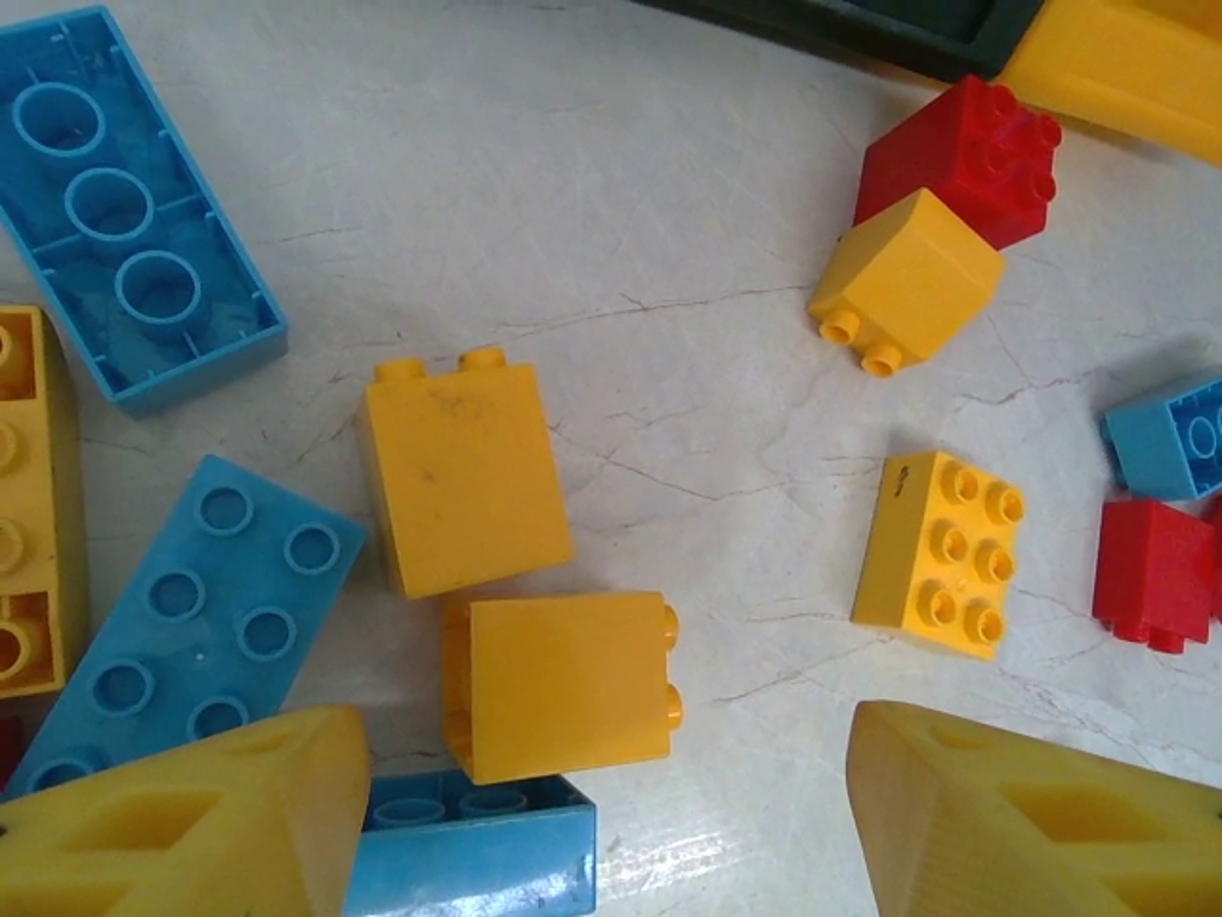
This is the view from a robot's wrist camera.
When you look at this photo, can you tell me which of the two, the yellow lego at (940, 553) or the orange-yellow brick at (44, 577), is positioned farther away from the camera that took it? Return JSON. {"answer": "yellow lego"}
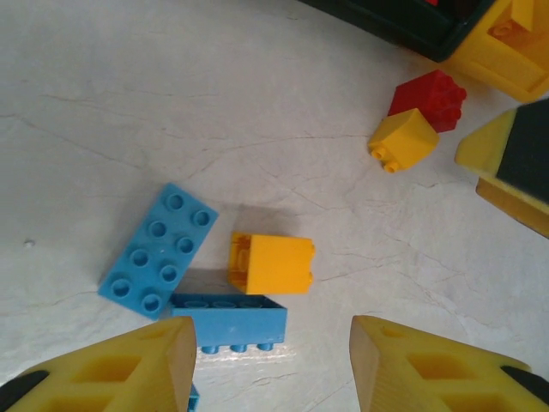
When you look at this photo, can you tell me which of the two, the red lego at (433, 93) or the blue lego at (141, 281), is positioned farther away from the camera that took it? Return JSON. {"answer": "red lego"}
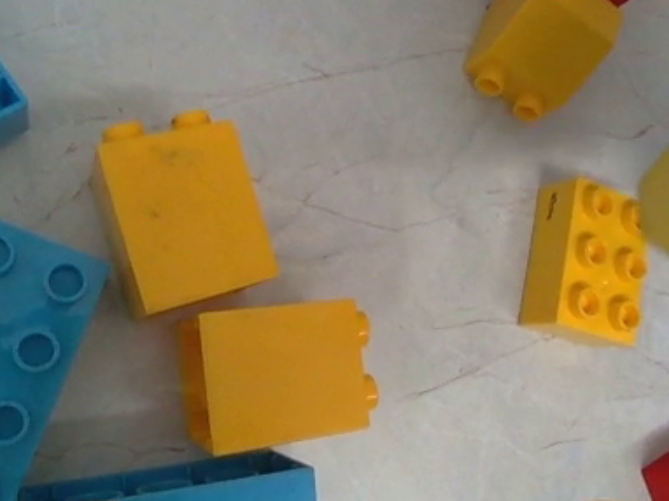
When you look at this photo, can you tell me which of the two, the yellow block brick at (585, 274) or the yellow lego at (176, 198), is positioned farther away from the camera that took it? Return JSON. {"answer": "yellow block brick"}
